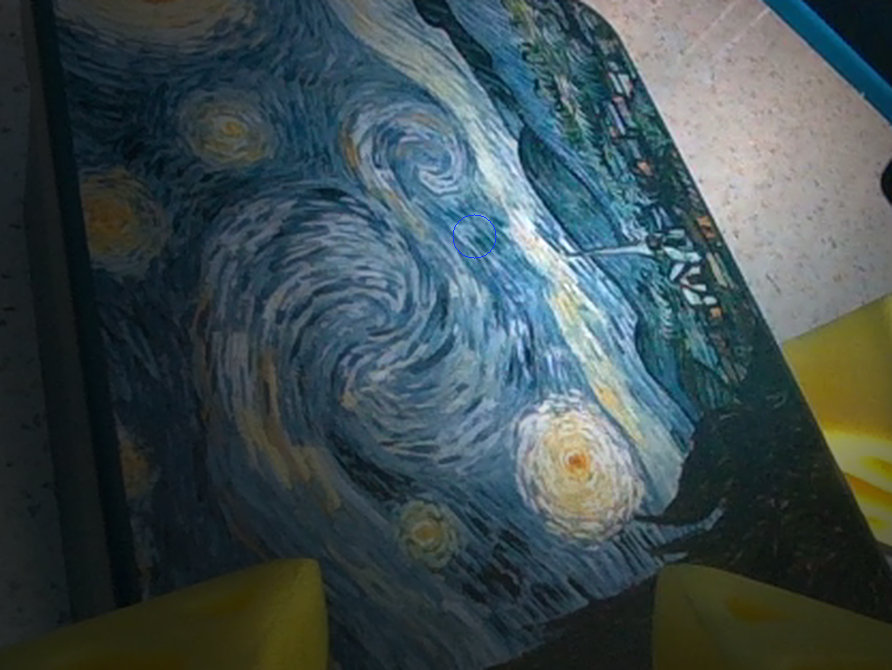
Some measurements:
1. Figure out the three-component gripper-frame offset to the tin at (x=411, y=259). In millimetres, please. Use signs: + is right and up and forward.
[-13, 16, 59]
